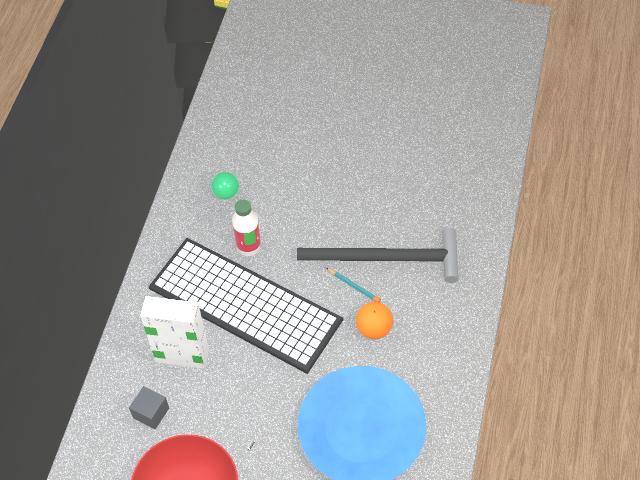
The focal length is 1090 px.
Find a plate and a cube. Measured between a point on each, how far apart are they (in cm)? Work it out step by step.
Plate: at (362, 424), depth: about 195.2 cm
Cube: at (149, 407), depth: about 193.2 cm
Difference across the image: about 37.8 cm
Depth difference = 195.2 - 193.2 = 2.0 cm
Total distance = sqrt(difference across the image^2 + depth difference^2) = sqrt(37.8^2 + 2.0^2) = 37.9 cm
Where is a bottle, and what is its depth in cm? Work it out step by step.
Pixel: (246, 228)
Edge pixels: (234, 229), (258, 225)
Size in pixels = sqrt((258 - 234)^2 + (229 - 225)^2) = 24 px
Real size: about 4.5 cm
Depth = focal length * real size / size in pixels = 1090 * 4.5 / 24 = 204.4 cm
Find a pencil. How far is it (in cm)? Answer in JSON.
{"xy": [355, 286], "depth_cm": 209.8}
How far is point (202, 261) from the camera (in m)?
2.127
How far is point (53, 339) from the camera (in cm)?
251.0
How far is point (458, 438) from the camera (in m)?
1.938
